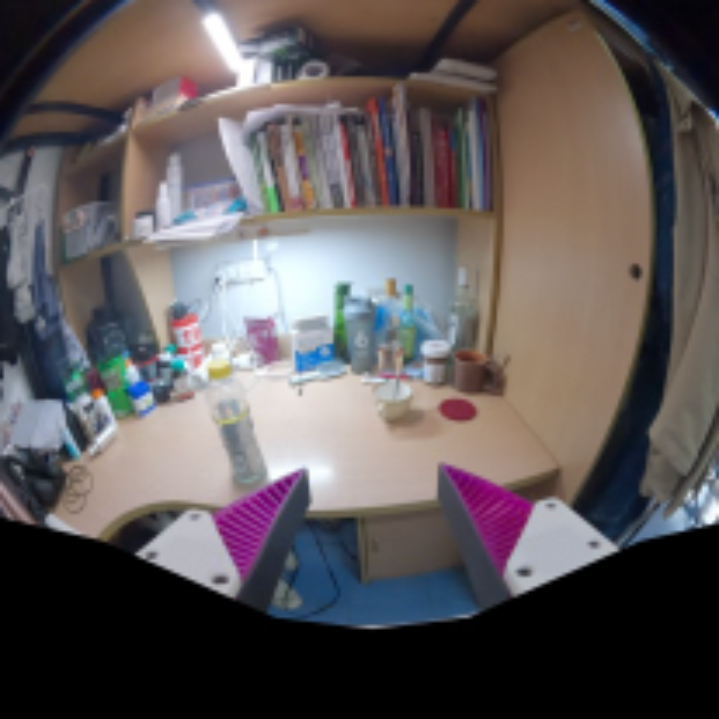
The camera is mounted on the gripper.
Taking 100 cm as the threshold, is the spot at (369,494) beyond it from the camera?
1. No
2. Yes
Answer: 1
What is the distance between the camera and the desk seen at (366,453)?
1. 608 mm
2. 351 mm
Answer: 1
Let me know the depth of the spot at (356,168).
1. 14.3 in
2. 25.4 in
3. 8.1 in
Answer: 2
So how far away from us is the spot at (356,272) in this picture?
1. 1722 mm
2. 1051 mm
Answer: 2
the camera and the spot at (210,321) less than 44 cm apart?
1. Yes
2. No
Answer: 2
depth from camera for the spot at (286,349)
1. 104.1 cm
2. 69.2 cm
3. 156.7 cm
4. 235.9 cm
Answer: 1
